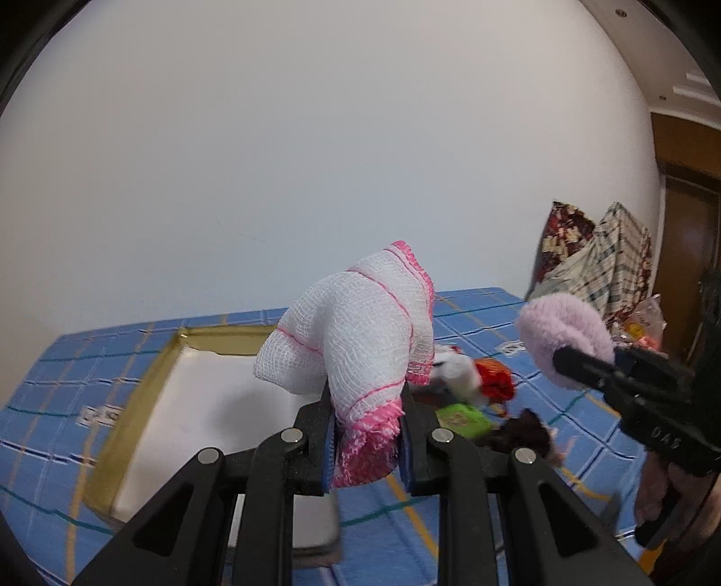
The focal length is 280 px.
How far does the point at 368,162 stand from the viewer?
1.474ft

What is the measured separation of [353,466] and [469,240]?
62.7 centimetres

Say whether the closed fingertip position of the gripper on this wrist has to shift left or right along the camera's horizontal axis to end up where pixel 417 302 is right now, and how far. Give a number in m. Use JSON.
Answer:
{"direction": "right", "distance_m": 0.025}

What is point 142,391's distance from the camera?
0.667 feet

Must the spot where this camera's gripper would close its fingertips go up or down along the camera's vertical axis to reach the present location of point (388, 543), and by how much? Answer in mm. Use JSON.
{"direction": "down", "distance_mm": 134}

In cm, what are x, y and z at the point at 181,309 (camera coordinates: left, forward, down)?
(33.4, 43.3, 0.5)

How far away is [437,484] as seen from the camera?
6.3 centimetres

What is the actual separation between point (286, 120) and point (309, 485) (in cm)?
47.6

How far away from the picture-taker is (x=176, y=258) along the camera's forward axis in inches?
15.46

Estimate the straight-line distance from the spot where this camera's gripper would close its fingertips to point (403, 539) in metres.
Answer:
0.138

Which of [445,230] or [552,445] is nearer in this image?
[552,445]

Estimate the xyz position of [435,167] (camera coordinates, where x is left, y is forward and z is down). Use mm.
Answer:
(-149, 499, -284)

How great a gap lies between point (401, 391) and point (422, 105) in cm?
54.1

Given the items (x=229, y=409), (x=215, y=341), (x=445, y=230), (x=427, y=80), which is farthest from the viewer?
(x=445, y=230)

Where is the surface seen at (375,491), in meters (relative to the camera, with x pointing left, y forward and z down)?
(-0.011, 0.192, 0.153)

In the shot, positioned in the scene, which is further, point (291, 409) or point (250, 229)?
point (250, 229)

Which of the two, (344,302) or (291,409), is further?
(291,409)

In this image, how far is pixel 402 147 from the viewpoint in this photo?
1.492 ft

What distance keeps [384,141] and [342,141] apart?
8.0 cm

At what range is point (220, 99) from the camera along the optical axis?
303mm

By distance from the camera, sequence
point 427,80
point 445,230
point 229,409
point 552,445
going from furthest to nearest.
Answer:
1. point 445,230
2. point 427,80
3. point 229,409
4. point 552,445

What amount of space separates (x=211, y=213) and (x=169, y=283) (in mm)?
146

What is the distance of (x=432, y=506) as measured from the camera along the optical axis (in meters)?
0.174

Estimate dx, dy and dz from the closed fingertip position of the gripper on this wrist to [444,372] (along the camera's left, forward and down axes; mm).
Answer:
(-79, 122, 28)

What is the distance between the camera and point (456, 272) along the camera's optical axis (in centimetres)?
64.1

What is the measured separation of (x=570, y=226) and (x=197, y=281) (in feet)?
3.314

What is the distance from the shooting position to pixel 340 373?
9.4 centimetres
